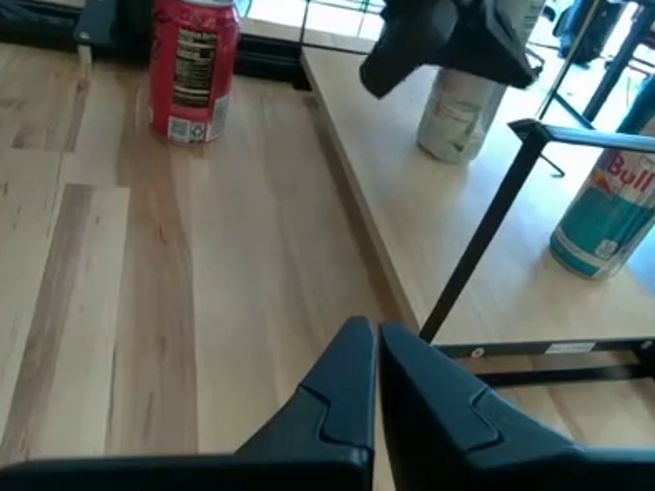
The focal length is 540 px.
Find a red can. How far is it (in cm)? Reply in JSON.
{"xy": [195, 57], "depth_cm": 39.9}
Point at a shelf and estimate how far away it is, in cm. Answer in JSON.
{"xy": [524, 233], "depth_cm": 40.4}
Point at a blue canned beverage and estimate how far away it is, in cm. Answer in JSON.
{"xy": [620, 182], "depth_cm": 33.7}
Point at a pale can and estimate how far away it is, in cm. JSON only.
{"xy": [469, 107], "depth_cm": 42.2}
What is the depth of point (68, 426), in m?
0.26
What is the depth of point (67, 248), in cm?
34.2
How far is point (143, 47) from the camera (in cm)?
54.1
